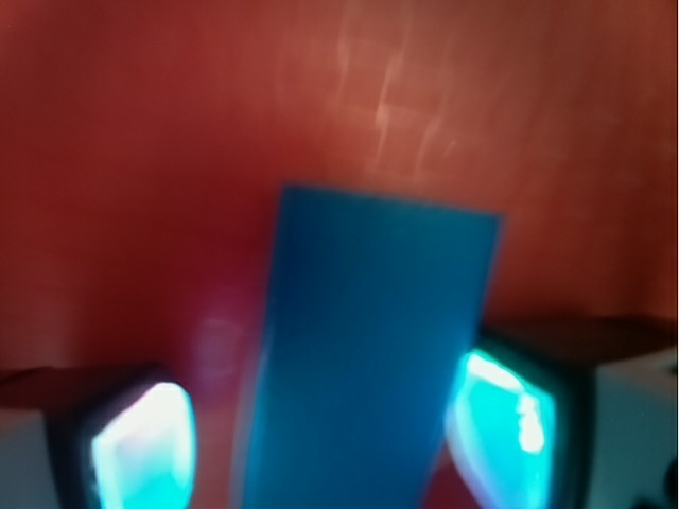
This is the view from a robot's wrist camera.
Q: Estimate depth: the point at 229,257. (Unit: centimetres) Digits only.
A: 6.2
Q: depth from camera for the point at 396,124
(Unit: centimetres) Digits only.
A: 5.9
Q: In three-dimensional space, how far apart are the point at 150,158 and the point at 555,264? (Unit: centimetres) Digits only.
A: 7.7
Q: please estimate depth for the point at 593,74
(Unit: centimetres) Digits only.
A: 5.7
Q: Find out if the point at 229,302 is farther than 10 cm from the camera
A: no
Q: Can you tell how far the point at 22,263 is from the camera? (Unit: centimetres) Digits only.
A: 6.0
